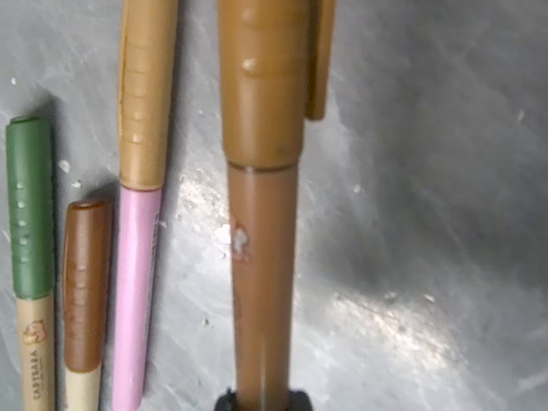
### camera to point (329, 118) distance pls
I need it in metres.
0.114 m.

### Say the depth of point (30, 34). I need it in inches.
5.1 in.

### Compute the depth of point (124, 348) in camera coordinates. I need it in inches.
5.6 in.

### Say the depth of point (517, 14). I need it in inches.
3.8 in.

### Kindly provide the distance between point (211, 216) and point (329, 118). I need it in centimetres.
4.5 cm.

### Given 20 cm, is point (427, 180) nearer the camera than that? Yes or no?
Yes.

